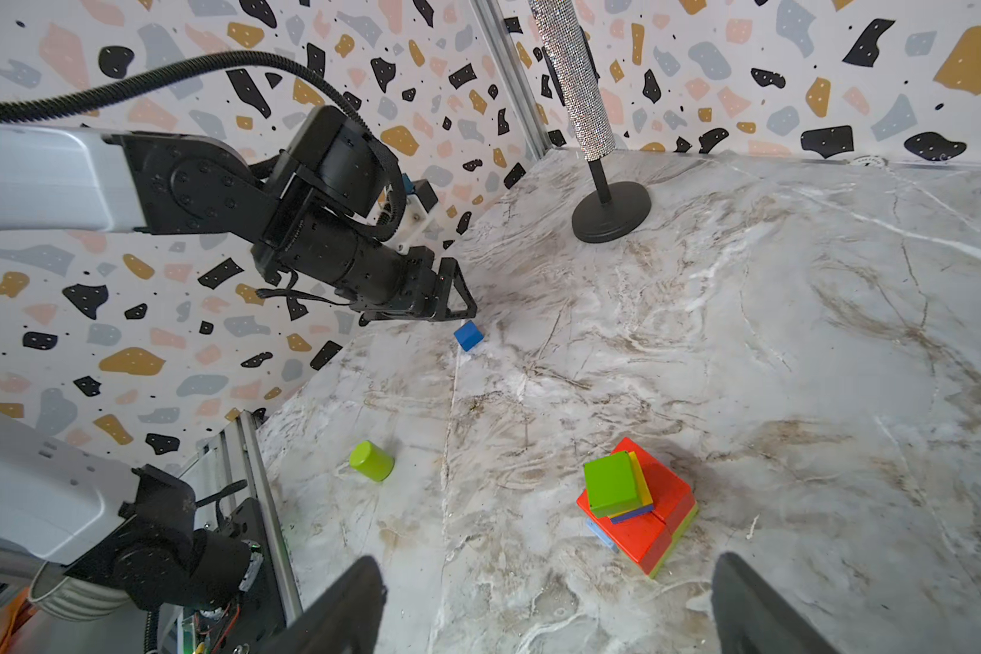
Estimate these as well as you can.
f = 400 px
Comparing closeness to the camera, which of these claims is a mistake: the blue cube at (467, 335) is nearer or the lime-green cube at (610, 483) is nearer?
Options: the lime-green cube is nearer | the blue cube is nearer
the blue cube is nearer
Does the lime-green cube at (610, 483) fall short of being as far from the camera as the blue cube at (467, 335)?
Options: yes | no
yes
